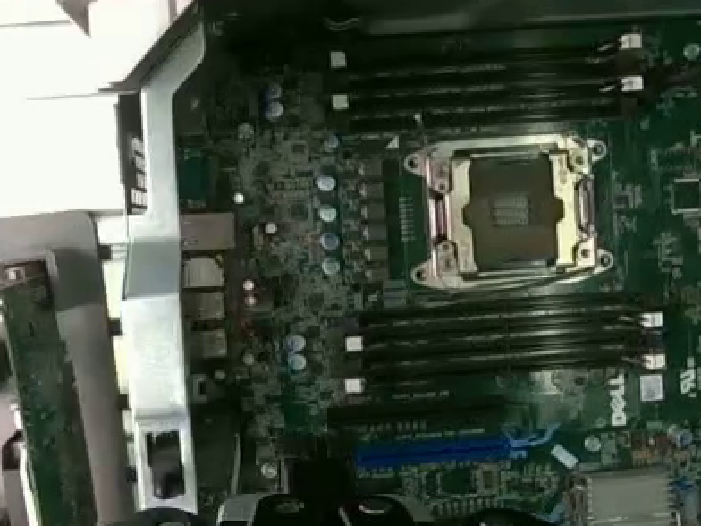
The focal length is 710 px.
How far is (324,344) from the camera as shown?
0.36 meters

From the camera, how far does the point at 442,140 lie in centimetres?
36.0

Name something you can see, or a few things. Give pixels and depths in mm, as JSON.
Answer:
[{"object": "processor socket", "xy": [503, 210], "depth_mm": 363}, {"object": "green motherboard", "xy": [287, 217], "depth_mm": 354}, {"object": "upright expansion card", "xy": [50, 417], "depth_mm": 304}]

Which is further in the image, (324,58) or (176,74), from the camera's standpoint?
(324,58)

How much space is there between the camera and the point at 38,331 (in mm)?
301

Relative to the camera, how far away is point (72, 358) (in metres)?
0.36

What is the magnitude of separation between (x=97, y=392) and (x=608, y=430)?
0.873ft

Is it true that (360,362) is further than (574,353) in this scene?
No

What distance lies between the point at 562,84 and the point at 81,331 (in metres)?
0.28

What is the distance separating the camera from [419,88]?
0.36 metres

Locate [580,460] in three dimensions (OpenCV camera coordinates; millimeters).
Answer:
(117, 102, 377)

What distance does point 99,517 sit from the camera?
357mm

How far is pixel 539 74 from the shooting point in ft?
1.19

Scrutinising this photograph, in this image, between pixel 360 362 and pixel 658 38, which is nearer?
pixel 360 362

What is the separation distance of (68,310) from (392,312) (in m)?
0.17

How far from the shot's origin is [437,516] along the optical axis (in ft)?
1.22

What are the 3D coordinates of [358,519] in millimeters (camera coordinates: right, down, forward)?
(1, 39, 108)

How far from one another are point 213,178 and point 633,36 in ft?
0.71
